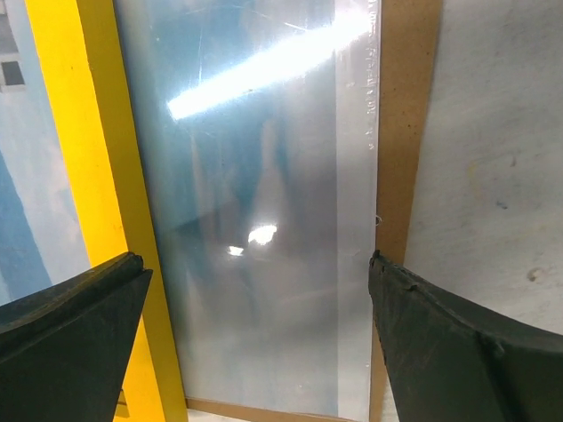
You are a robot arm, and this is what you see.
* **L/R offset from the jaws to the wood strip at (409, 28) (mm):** right 50
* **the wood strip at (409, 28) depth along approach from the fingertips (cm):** 4.4
